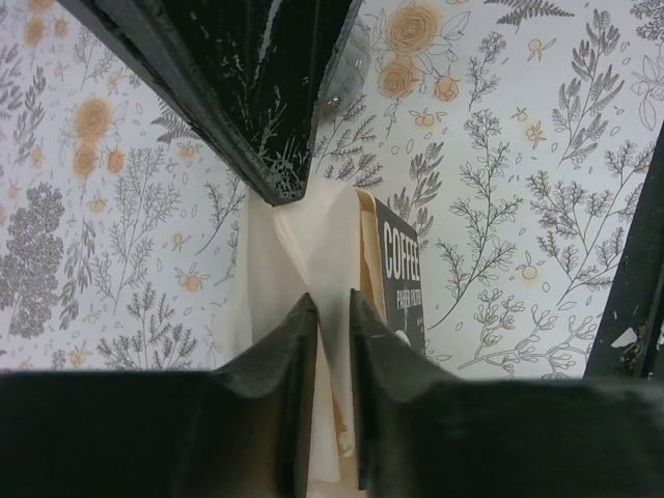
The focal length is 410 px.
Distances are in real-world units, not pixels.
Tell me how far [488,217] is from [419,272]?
6.0cm

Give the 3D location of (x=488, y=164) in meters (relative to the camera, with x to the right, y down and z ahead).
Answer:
(0.105, -0.060, 0.284)

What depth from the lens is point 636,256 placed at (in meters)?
0.255

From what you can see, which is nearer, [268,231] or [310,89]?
[310,89]

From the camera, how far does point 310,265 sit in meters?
0.138

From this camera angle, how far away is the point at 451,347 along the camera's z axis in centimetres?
27.9

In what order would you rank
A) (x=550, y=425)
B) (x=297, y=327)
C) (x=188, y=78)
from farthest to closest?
(x=297, y=327)
(x=188, y=78)
(x=550, y=425)

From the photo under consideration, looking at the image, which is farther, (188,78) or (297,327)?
(297,327)

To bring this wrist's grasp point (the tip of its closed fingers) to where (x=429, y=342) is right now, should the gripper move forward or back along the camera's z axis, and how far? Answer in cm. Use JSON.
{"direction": "forward", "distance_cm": 13.5}

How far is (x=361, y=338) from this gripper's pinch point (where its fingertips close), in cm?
4.9

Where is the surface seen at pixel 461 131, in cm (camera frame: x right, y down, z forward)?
(8.8, -8.6, 29.2)

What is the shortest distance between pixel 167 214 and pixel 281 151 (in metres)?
0.283

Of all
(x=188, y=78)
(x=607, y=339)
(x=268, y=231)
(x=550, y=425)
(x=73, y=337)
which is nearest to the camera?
(x=550, y=425)

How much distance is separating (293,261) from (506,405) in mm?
107

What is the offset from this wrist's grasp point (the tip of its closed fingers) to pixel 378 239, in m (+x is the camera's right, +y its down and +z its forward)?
(0.019, -0.024, 0.020)

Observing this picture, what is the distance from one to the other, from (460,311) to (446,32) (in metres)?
0.206

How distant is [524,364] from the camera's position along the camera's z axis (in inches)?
10.44

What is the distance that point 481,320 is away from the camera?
10.84 inches

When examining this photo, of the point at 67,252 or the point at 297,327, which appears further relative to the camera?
the point at 67,252

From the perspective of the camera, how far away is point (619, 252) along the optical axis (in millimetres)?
255

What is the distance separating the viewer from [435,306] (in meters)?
0.285

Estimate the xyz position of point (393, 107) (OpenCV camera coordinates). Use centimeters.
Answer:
(4.2, -10.9, 30.8)

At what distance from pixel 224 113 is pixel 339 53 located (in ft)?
0.126

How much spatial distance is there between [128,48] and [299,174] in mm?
54

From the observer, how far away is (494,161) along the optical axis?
0.929 feet

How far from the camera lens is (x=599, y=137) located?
0.265m

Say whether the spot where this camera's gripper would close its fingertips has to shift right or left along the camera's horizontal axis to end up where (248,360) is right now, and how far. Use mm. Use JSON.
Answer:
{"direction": "left", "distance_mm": 17}
